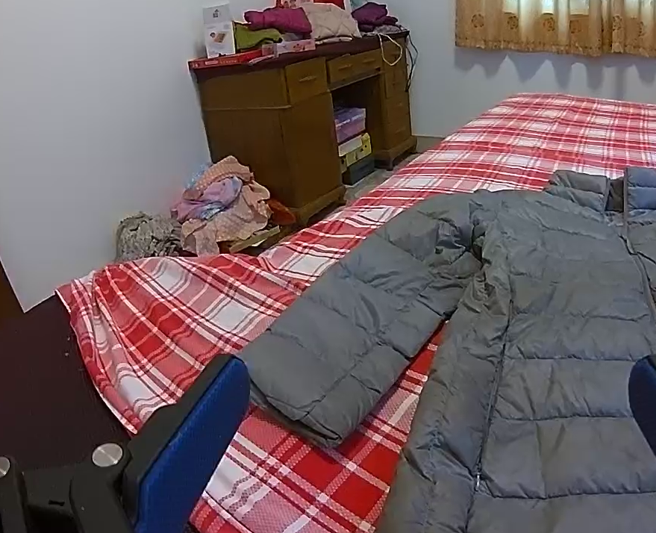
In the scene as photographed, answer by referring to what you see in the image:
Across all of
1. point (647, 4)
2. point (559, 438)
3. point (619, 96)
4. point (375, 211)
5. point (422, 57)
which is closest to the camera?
point (559, 438)

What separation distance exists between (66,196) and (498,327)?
182.4 centimetres

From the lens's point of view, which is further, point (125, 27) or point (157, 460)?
point (125, 27)

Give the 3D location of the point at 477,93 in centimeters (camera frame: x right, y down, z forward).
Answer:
(82.0, -98.0, 238.1)

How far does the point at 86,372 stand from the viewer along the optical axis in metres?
0.56

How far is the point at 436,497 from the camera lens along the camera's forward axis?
333 mm

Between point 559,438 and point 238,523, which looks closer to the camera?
point 559,438

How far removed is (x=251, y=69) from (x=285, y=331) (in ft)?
5.25

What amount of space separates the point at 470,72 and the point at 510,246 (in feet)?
7.18

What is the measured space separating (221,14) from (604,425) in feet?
6.86

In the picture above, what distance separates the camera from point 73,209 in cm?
173.3

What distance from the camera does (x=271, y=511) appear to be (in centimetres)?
38.9

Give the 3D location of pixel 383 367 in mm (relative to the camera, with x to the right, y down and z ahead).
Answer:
(57, 109, 487)

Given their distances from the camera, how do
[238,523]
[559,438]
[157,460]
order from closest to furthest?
[157,460], [559,438], [238,523]

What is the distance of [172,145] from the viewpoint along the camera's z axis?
80.64 inches

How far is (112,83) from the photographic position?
171.4 centimetres

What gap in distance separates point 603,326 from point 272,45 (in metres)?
1.80

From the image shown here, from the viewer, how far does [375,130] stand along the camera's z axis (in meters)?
2.48

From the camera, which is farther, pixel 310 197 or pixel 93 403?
pixel 310 197

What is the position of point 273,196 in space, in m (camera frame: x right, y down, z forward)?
(-0.253, -0.310, 2.079)

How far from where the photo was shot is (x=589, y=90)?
6.541 ft

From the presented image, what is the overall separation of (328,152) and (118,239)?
1.03 m

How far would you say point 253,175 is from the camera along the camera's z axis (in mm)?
2085
